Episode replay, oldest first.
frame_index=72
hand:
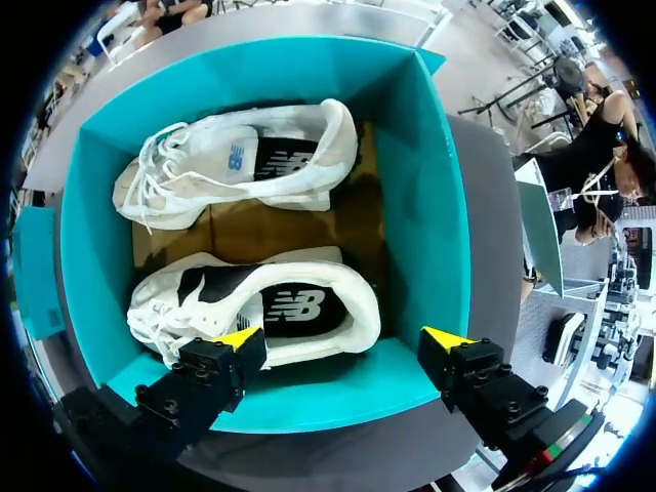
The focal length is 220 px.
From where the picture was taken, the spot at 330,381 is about 16.8 centimetres away.
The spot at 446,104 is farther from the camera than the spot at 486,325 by 82.2 centimetres.
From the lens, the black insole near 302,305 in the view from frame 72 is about 19.6 centimetres away.
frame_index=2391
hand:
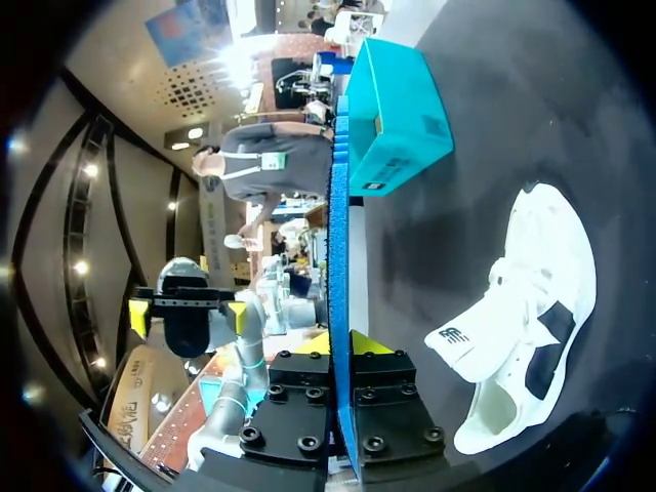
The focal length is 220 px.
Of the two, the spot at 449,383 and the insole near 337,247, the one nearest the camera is the insole near 337,247.
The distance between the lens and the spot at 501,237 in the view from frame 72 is 31.0 centimetres.
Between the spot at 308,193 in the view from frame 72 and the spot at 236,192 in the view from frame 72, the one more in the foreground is the spot at 236,192 in the view from frame 72.
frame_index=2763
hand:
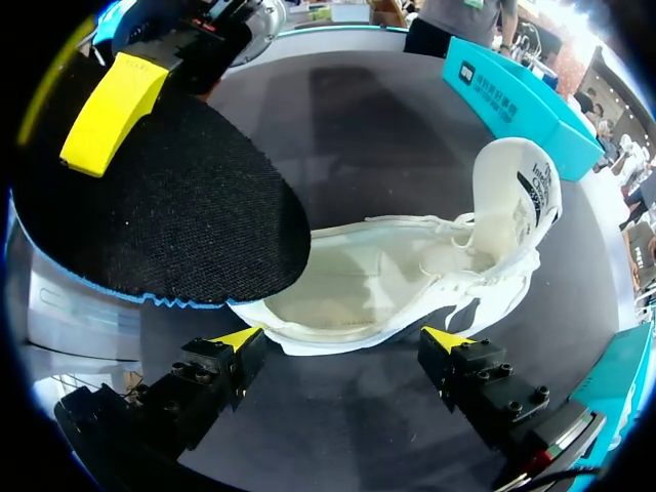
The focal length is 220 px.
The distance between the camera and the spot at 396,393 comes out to 17.5 centimetres.
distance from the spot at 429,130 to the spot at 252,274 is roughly 36.3 centimetres
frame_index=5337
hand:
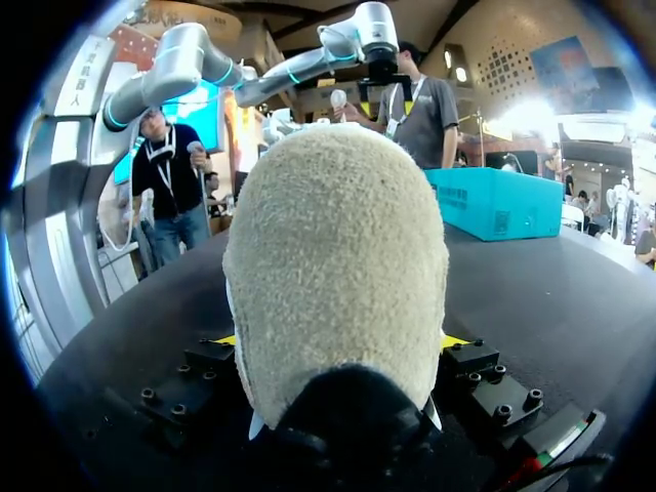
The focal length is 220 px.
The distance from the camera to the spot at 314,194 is 5.2 centimetres.
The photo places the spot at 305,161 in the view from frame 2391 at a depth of 104.8 centimetres.
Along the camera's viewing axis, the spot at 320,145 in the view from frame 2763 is 28.9 centimetres out.
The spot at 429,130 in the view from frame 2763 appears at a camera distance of 30.2 centimetres.
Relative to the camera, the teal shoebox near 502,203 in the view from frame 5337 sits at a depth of 32.0 centimetres.
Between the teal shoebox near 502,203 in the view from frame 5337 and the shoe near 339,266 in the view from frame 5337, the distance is 41.8 centimetres.
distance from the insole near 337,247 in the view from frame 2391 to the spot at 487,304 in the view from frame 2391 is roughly 13.7 centimetres
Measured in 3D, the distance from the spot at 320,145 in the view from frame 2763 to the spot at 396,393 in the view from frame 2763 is 33.1 centimetres.
